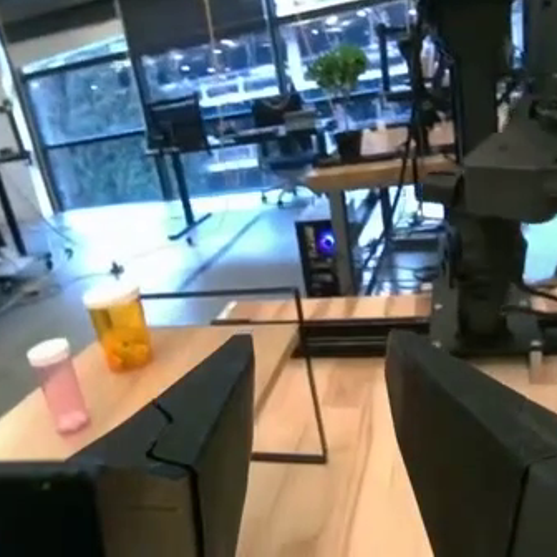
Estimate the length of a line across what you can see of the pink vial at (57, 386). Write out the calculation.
Physical span ≈ 6.5 cm
Edge pixels: (46, 342), (70, 432)
Span in pixels = √((70 - 46)² + (432 - 342)²) = 93 px
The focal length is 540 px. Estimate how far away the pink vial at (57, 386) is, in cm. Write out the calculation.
Depth = focal length × physical span / span in pixels = 540 × 6.5 / 93 = 37.7 cm
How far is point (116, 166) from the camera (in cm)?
495.3
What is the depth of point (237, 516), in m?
0.087
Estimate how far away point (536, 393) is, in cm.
55.2
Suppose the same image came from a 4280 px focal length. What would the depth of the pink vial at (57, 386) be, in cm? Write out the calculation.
Depth = focal length × physical span / span in pixels = 4280 × 6.5 / 93 = 299.1 cm
